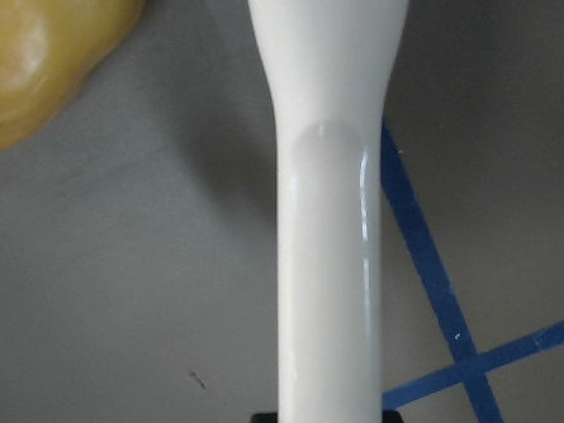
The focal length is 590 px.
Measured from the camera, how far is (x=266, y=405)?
24.4cm

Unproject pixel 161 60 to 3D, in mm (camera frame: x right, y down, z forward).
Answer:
(-40, -50, 195)

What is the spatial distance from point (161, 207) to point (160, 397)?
0.08m

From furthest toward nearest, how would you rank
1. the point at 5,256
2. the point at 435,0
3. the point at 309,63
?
the point at 5,256, the point at 435,0, the point at 309,63

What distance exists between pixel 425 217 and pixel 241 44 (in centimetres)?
9.0

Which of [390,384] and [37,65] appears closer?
[37,65]

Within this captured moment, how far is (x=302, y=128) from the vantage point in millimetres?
134

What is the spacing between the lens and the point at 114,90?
198mm

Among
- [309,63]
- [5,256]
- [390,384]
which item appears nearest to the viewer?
[309,63]

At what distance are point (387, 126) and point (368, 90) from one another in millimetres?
72

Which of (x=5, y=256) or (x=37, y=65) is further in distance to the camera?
(x=5, y=256)

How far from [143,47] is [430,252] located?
0.13m

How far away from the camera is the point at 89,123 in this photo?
201mm

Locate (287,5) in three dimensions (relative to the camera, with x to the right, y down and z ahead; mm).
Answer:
(1, -46, 132)

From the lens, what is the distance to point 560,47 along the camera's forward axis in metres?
0.20

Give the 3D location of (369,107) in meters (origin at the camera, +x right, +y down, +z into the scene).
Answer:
(0.020, -0.024, 0.135)

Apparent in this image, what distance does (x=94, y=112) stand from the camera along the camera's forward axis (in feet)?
0.66

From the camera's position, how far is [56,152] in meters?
0.20

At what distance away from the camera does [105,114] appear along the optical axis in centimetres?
20.0

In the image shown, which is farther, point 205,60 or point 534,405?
point 534,405

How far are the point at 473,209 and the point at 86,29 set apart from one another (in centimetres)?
14.3

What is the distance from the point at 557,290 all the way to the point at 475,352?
0.04 m

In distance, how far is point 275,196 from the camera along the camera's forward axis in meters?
0.21
